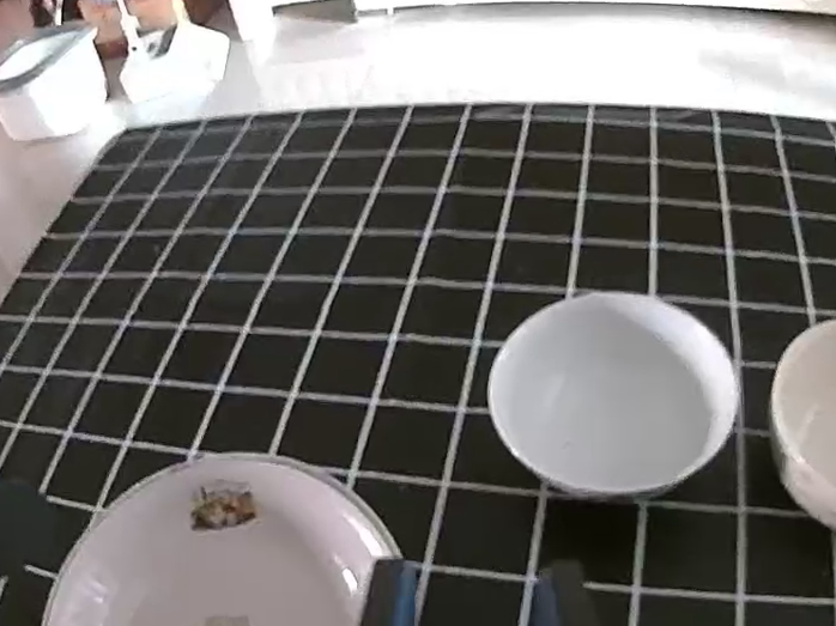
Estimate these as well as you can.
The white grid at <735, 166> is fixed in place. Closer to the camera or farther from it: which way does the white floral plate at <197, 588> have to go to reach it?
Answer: Farther.
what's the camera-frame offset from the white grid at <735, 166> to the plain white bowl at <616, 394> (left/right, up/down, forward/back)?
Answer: Left 0.122 m, then down 0.169 m, then back 0.137 m.
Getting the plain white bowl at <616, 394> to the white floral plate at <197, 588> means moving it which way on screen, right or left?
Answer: Left.
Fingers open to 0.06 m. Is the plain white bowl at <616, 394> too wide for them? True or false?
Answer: True.
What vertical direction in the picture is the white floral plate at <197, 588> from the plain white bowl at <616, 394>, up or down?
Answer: Down.
